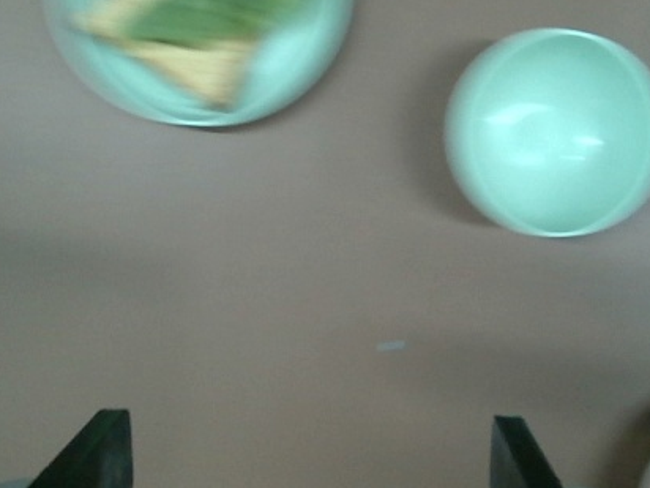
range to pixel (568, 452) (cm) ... 46.2
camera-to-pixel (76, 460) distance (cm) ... 13.0
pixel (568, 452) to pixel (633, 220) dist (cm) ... 18.2
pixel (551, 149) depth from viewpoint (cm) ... 42.9
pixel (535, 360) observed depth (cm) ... 45.7
